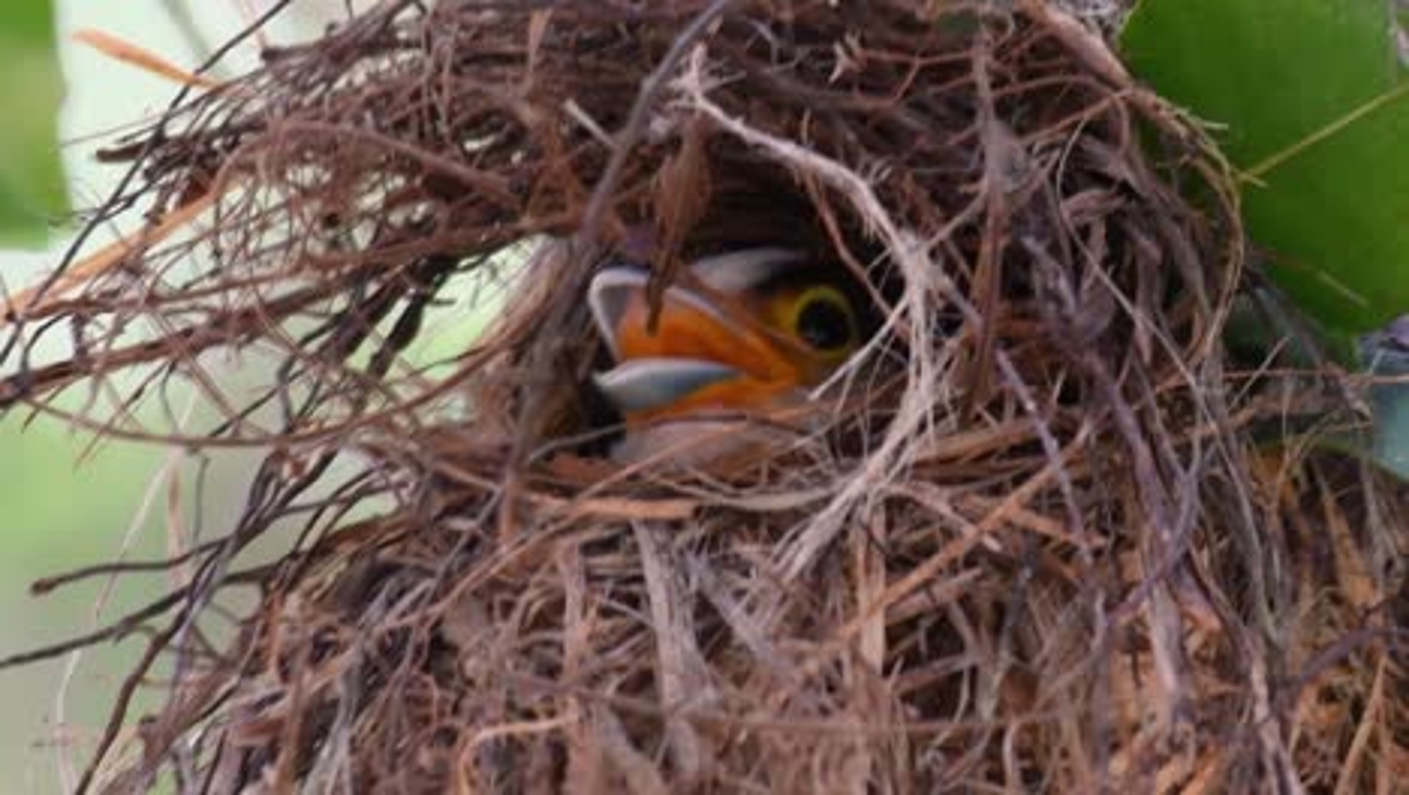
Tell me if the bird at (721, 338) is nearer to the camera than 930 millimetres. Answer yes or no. Yes
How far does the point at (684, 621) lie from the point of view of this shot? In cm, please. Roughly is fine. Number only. 33
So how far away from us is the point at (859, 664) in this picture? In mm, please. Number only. 314
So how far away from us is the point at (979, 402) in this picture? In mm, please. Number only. 332
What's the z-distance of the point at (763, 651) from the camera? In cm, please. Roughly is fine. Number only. 32
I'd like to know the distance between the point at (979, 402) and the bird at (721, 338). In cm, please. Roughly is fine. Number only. 5
